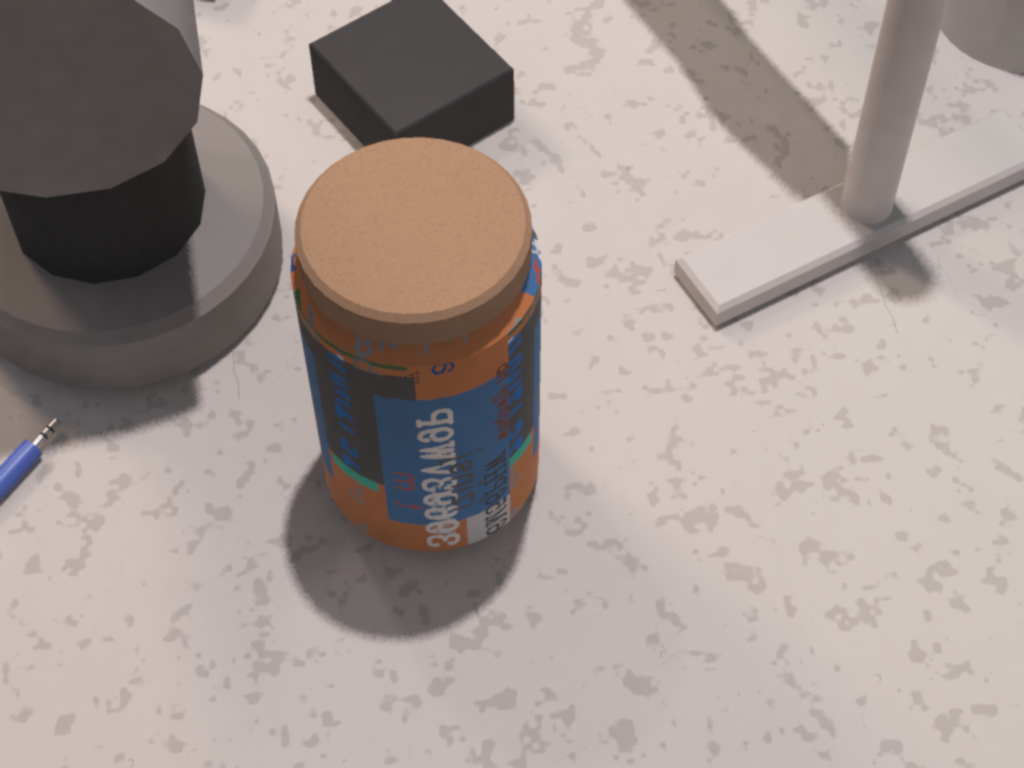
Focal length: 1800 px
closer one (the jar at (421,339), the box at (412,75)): The jar.
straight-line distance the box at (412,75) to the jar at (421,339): 22 centimetres.
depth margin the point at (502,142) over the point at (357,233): 21 centimetres.
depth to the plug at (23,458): 65 centimetres.
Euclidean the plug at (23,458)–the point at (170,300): 8 centimetres.
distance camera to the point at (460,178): 55 centimetres.
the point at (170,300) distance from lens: 66 centimetres.
